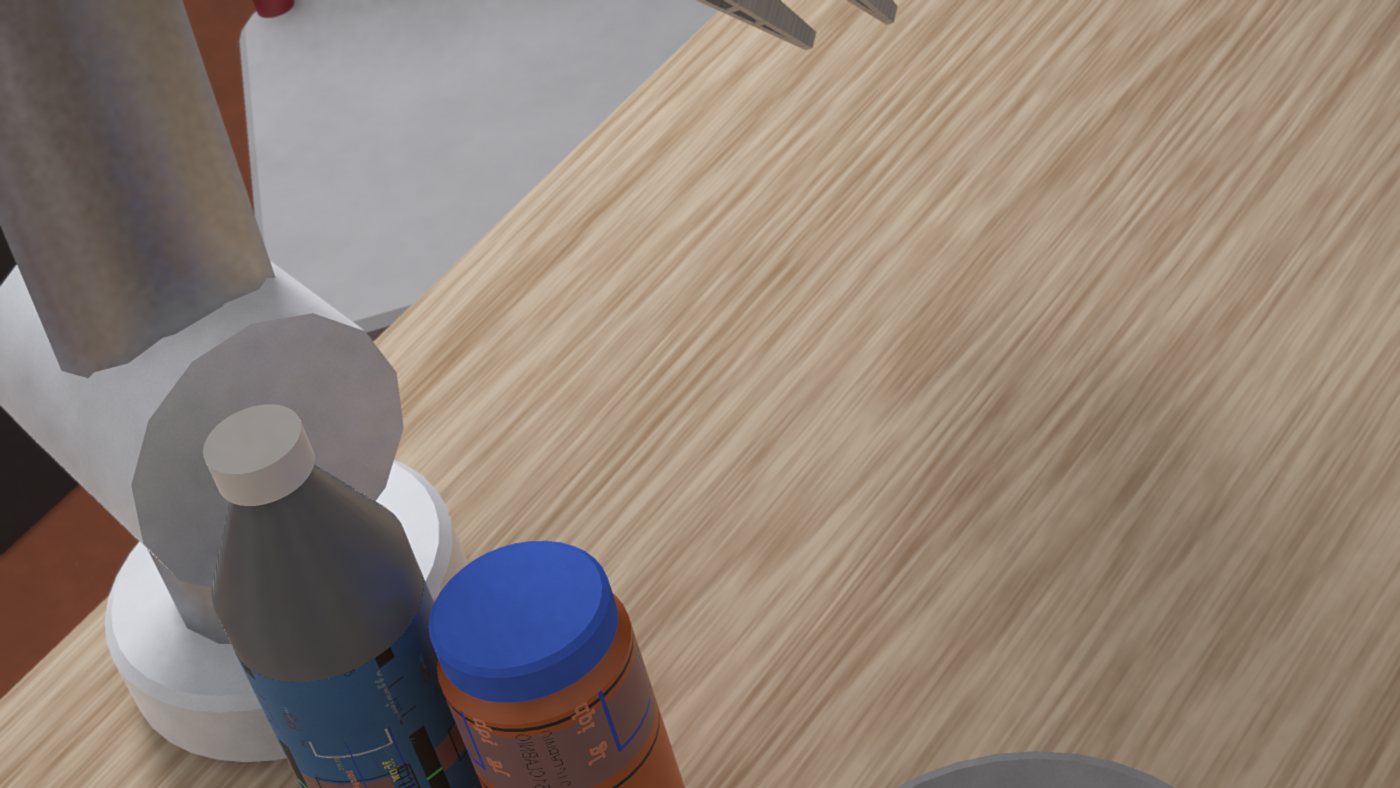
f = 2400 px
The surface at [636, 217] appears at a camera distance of 105.7 centimeters.
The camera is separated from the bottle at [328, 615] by 71.6 centimeters.
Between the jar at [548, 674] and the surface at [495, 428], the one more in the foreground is the jar at [548, 674].
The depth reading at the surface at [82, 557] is 202.8 centimeters.
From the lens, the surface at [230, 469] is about 69.7 centimeters away.
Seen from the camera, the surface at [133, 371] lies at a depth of 76.4 centimeters.
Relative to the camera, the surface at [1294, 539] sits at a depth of 83.4 centimeters.
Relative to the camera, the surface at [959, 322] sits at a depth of 95.8 centimeters.
